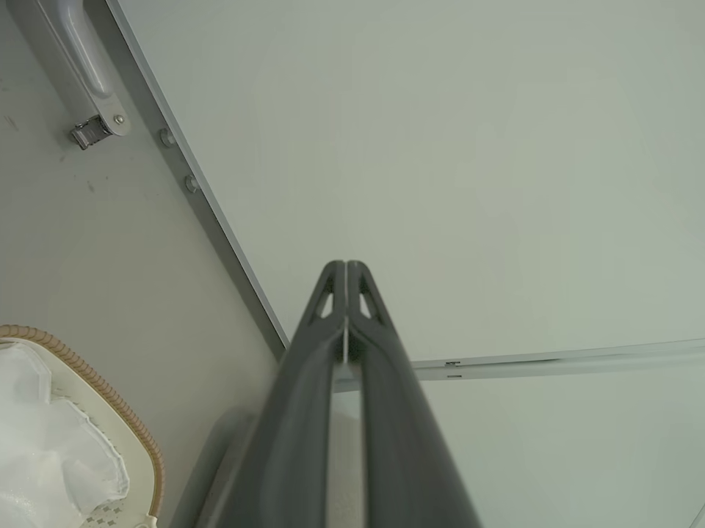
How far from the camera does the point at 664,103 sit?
48.7 cm

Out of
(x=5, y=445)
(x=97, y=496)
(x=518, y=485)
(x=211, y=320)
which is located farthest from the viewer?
(x=518, y=485)

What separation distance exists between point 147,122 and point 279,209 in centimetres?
29.7

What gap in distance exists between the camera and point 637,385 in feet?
2.636

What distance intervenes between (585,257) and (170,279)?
0.756 m

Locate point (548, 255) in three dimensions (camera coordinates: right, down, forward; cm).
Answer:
(35.6, -1.6, 66.1)

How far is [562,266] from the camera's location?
2.191ft

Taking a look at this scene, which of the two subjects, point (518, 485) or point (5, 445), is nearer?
point (5, 445)

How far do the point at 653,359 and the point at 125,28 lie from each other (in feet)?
3.781

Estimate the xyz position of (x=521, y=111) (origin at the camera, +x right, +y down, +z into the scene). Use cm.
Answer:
(25.0, -22.6, 52.8)

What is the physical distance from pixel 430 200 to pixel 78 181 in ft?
1.834

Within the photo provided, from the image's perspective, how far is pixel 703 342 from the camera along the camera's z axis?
69.4 centimetres

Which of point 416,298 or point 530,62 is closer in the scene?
point 530,62

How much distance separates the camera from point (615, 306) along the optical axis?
2.292 ft

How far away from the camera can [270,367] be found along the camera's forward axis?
3.104ft

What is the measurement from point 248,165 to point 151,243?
0.224m

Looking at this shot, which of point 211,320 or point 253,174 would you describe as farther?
point 211,320

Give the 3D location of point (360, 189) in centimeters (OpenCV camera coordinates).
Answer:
(1.6, -13.4, 63.9)

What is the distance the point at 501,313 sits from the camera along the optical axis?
0.761m

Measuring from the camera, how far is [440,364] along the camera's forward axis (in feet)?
2.879

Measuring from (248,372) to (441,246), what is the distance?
534mm

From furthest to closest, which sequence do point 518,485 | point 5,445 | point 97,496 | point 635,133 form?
point 518,485 → point 635,133 → point 97,496 → point 5,445

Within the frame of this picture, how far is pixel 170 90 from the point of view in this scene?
0.576 meters
